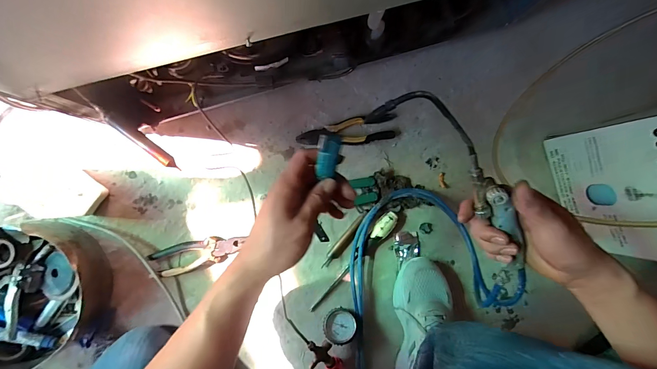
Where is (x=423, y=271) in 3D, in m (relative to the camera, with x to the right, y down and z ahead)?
(0.184, 0.170, 0.619)

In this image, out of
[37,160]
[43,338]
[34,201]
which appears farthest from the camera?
[37,160]

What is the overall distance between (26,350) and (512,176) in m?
0.98

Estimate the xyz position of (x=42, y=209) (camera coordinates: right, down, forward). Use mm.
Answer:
(-434, 37, 482)

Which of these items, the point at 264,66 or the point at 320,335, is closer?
the point at 264,66

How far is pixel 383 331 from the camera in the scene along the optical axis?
65.3cm

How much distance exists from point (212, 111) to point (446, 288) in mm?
570

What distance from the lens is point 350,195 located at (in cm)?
35.4

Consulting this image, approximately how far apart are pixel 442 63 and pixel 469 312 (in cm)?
52.9

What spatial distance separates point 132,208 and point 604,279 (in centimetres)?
70.1

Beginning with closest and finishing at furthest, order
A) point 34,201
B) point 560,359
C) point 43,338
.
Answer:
point 560,359 → point 34,201 → point 43,338

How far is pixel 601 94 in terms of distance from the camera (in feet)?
1.98

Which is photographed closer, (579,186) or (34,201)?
(34,201)

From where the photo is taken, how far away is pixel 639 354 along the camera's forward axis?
30.3cm

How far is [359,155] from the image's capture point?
658 millimetres

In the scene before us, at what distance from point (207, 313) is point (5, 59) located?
1.144 ft

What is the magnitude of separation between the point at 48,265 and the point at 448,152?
0.76 meters

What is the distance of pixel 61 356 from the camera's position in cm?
57.6

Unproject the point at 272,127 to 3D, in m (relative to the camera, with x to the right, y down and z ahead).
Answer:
(-0.112, -0.114, 0.632)

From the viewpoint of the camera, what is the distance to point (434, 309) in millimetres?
597

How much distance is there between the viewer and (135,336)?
0.36 meters

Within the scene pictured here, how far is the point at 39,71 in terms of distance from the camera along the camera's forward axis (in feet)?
1.19

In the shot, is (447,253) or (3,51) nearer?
(3,51)
